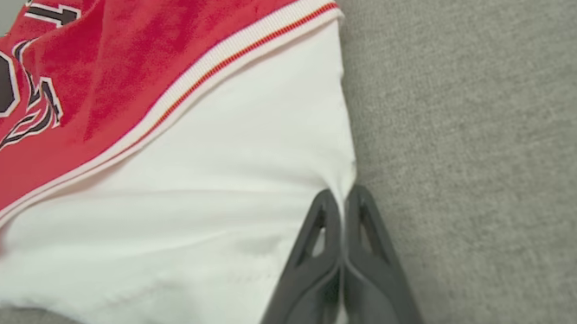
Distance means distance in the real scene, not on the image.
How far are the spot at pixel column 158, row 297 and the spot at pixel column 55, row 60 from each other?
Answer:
14.5 cm
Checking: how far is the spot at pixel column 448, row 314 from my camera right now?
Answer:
8.5 cm
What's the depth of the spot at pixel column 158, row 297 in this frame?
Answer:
11.8 cm
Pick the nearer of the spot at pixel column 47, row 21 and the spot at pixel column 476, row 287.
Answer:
the spot at pixel column 476, row 287
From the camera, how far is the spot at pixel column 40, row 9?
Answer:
23.5 cm
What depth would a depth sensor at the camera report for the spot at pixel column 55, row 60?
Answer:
21.0 cm
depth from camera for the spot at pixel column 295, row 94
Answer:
14.0 cm
